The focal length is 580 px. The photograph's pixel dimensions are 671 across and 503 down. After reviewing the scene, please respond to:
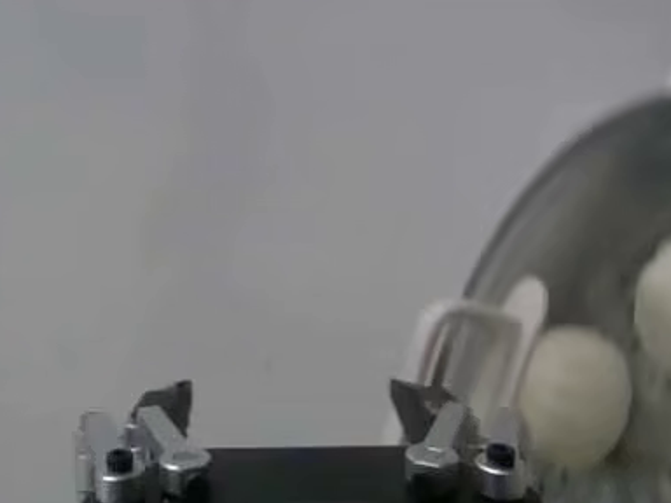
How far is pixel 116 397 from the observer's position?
1.805ft

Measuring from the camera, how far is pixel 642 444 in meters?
0.304

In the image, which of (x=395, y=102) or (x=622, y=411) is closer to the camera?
(x=622, y=411)

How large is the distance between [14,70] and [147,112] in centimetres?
14.1

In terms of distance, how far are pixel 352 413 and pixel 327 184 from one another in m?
0.230

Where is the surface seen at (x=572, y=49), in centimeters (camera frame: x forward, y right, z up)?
(60.5, 23.3, 20.0)

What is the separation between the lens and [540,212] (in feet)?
1.143

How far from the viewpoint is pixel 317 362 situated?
0.575 m

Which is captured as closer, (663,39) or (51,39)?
(51,39)

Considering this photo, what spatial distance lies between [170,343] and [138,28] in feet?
1.029

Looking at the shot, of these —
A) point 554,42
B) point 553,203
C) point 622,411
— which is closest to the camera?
point 622,411

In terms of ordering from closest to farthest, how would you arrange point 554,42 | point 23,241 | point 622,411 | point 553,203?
1. point 622,411
2. point 553,203
3. point 23,241
4. point 554,42

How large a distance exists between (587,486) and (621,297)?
0.107m

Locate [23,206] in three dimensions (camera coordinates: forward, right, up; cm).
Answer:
(54.0, -31.2, 4.5)

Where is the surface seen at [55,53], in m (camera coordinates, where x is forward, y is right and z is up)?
(0.542, -0.279, 0.198)

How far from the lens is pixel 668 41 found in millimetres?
621

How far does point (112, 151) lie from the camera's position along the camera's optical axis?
0.549m

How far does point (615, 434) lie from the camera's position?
31.5 centimetres

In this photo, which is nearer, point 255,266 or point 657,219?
point 657,219

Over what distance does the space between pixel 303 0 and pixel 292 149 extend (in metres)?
0.146

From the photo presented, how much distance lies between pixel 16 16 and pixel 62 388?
375mm

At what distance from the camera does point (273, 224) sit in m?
0.565

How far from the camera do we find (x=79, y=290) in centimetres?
54.5
